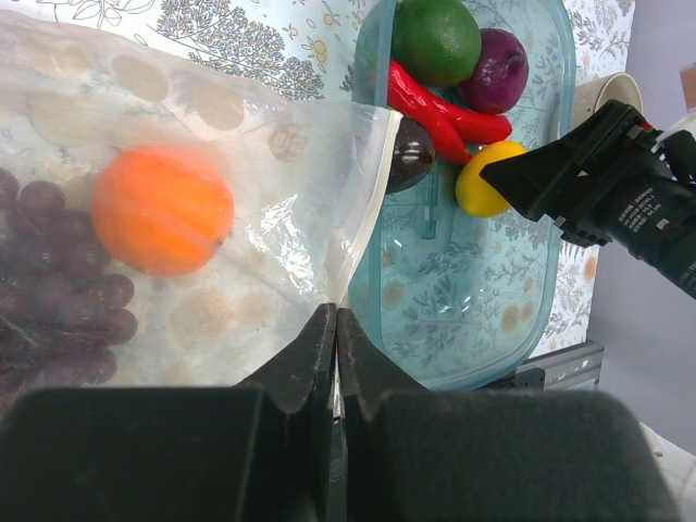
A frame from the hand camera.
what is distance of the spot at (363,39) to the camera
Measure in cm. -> 32.4 centimeters
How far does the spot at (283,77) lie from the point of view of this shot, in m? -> 0.323 meters
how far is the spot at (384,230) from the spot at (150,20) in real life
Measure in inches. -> 9.7 inches
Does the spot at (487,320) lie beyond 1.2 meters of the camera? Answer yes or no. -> No
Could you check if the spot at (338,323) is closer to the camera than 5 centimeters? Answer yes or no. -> No
